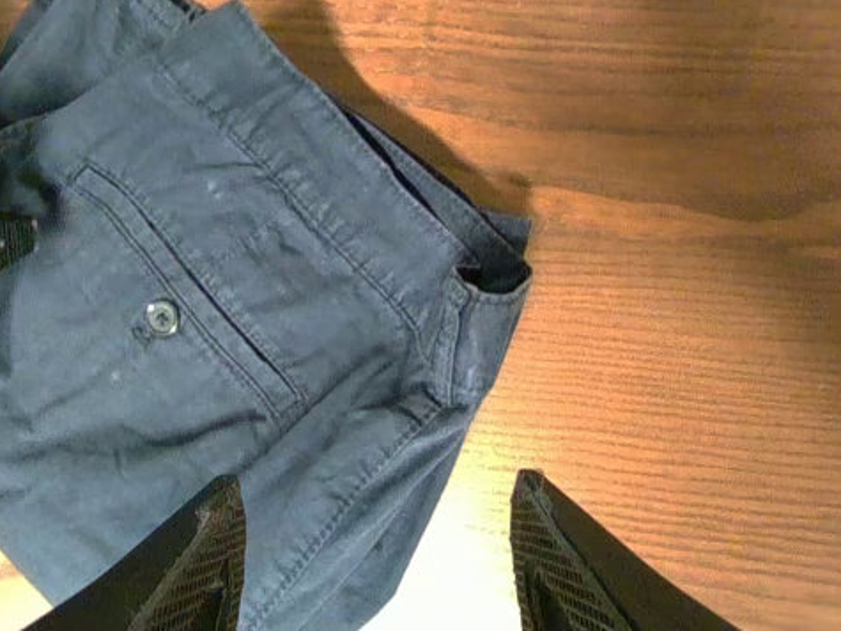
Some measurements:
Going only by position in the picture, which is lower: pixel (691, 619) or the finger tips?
In the picture, pixel (691, 619) appears lower than the finger tips.

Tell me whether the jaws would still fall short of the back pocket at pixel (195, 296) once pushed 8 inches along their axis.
No.

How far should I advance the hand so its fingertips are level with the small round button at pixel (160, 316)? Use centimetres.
15.5 centimetres more.

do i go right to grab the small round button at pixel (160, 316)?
No.

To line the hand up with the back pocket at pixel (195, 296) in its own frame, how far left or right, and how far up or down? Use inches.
You'd move 3.1 inches to the left and 1.1 inches down.

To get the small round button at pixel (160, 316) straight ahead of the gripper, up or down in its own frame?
It's down.

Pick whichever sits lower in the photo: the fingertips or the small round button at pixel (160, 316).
The fingertips are lower in the photo.

